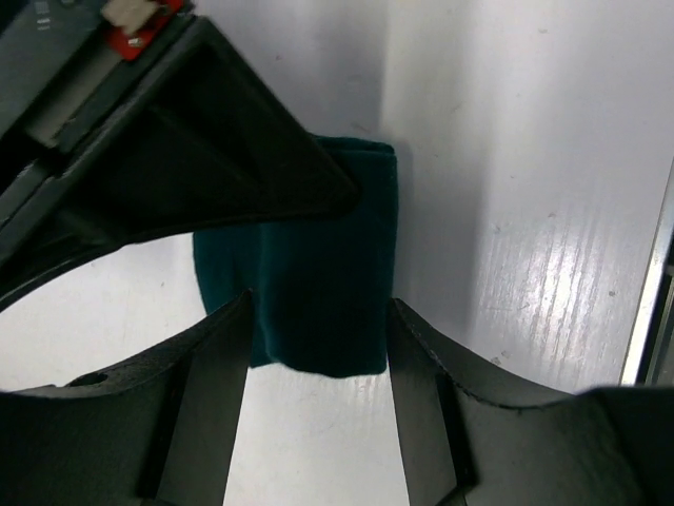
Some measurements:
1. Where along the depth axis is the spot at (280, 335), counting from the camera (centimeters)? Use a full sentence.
The camera is separated from the spot at (280, 335) by 16.1 centimeters.
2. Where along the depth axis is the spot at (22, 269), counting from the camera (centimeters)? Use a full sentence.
The camera is separated from the spot at (22, 269) by 11.4 centimeters.
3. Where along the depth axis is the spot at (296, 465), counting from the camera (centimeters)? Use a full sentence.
The camera is separated from the spot at (296, 465) by 20.8 centimeters.
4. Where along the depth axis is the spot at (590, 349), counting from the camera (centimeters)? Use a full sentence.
The camera is separated from the spot at (590, 349) by 15.8 centimeters.
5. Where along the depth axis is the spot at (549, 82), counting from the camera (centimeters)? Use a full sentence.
The camera is separated from the spot at (549, 82) by 15.1 centimeters.
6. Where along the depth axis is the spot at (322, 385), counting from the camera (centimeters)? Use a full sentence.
The camera is separated from the spot at (322, 385) by 19.7 centimeters.
